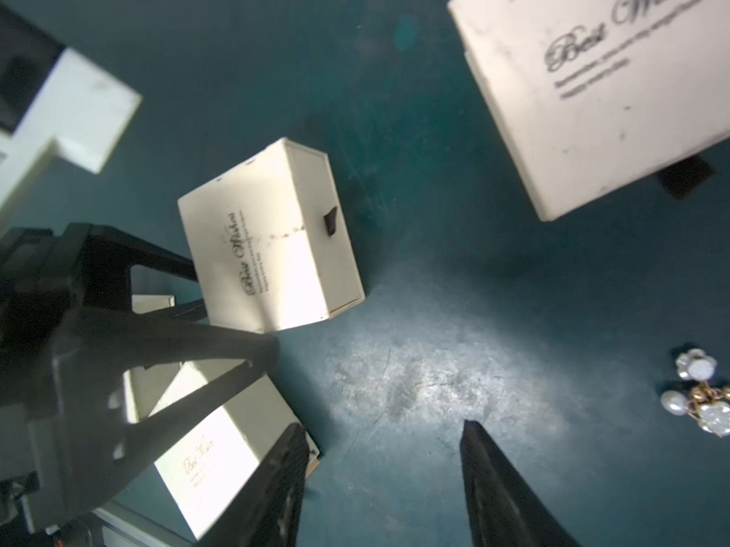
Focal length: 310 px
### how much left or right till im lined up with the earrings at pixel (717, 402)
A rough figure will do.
13 centimetres right to line up with the earrings at pixel (717, 402).

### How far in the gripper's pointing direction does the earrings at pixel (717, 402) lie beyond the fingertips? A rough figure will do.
Still 2 centimetres.

